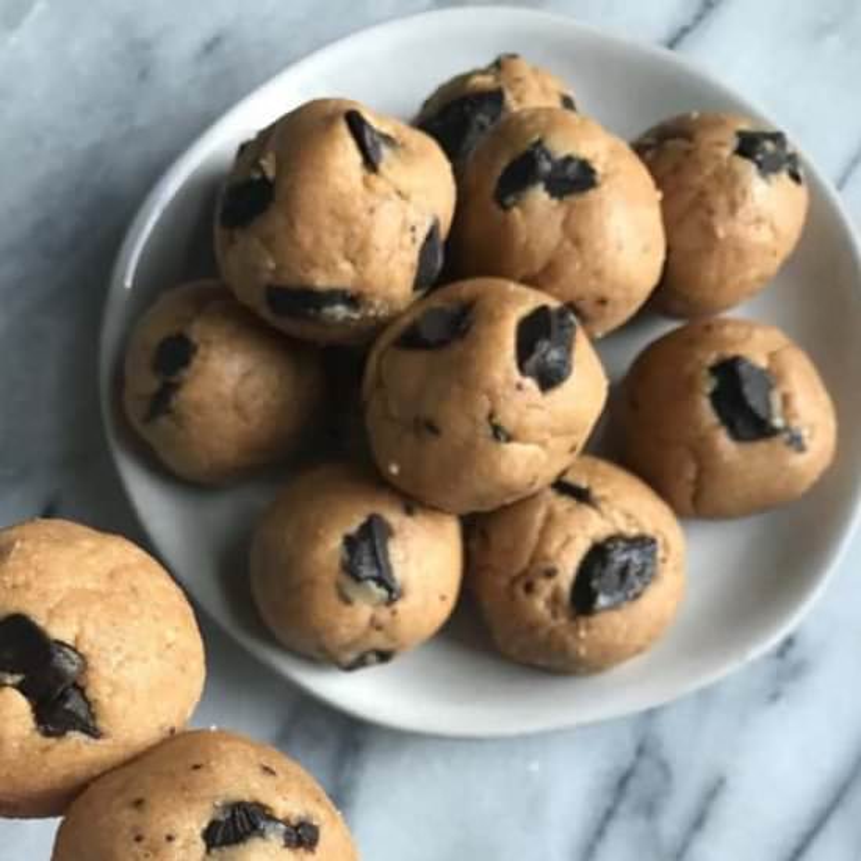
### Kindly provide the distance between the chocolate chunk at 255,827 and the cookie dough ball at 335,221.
11.0 centimeters

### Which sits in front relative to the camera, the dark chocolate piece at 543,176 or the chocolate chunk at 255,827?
the chocolate chunk

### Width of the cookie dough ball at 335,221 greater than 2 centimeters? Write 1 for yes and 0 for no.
1

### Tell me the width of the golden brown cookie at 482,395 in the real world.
3.9 centimeters

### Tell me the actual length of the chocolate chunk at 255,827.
1.5 centimeters

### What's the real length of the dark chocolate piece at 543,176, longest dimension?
1.6 centimeters

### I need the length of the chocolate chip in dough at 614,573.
1.8 centimeters

